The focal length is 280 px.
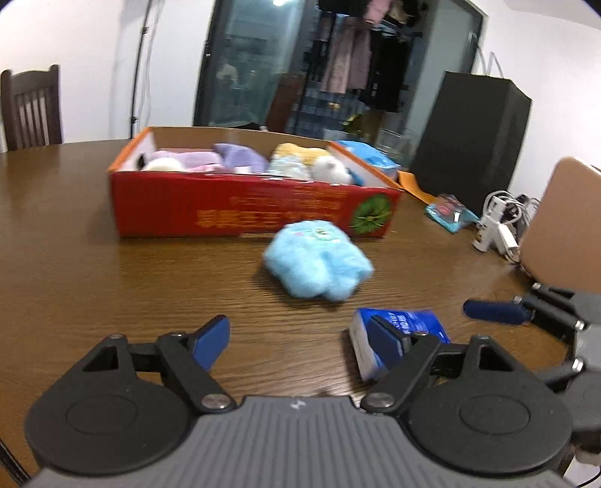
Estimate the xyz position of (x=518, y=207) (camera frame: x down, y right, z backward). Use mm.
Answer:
(-91, 445, -441)

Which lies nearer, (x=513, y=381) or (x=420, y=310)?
(x=513, y=381)

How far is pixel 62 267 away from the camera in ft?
0.61

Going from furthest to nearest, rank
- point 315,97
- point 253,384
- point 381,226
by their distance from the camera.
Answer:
1. point 315,97
2. point 381,226
3. point 253,384

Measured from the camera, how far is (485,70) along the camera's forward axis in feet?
6.01

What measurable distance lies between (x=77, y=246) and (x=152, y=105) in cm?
166.6

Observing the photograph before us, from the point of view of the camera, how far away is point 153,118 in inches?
57.87

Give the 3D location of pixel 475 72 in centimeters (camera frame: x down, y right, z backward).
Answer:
(-170.8, 167.0, -187.7)

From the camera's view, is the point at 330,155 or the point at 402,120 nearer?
the point at 330,155

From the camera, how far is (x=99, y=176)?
343 millimetres

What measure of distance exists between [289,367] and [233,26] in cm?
202.9

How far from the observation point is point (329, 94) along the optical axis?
3.13m

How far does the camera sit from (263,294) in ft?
0.74

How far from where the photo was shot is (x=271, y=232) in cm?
29.1

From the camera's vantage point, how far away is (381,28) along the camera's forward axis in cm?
242.5

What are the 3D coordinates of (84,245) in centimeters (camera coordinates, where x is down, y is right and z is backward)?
(-0.6, -21.2, -21.8)

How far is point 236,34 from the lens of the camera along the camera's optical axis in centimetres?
143.3

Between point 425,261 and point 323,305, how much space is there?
17.5 centimetres

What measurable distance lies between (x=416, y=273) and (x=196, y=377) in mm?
286

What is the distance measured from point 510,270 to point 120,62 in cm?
204.9

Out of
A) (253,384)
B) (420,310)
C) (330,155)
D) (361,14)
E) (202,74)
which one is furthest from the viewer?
(361,14)

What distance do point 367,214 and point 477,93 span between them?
0.44 metres

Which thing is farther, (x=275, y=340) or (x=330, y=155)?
(x=330, y=155)
